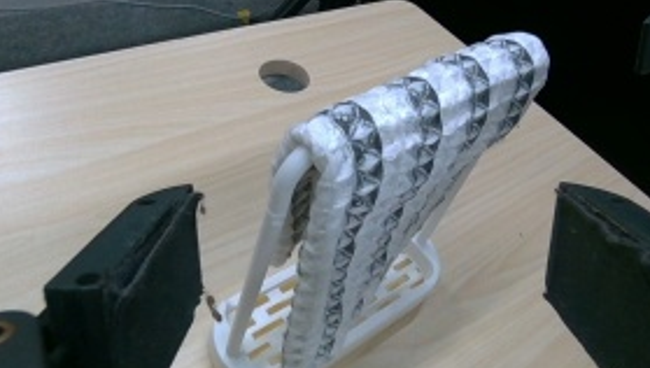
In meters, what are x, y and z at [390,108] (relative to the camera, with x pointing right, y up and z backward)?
(0.022, 0.026, -0.170)

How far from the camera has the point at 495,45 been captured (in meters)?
0.218

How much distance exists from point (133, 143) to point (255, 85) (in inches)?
5.06

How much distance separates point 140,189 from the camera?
363 mm

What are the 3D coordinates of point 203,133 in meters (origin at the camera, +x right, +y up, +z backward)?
(-0.098, 0.041, -0.412)

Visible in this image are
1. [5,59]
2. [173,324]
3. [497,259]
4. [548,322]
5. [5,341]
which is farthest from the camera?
[5,59]

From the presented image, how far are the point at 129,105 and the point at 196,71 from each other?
76mm

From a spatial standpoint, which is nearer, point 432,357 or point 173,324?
point 173,324

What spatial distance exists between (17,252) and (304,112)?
248 millimetres

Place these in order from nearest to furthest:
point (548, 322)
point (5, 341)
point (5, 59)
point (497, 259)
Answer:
point (5, 341) → point (548, 322) → point (497, 259) → point (5, 59)

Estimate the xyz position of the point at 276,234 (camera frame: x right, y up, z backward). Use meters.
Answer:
(-0.017, -0.017, -0.178)

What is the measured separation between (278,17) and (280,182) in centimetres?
136.3

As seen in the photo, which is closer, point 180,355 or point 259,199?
point 180,355

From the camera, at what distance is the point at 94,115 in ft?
1.309

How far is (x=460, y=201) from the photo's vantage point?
1.414 ft

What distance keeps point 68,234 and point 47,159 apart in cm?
6.8

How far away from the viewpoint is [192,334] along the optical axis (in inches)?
12.00

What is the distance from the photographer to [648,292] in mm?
64

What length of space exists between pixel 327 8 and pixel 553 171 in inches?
45.66

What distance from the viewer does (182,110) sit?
0.424m

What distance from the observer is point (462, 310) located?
36.0 centimetres

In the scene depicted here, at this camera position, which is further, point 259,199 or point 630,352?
point 259,199

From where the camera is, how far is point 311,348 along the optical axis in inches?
8.66
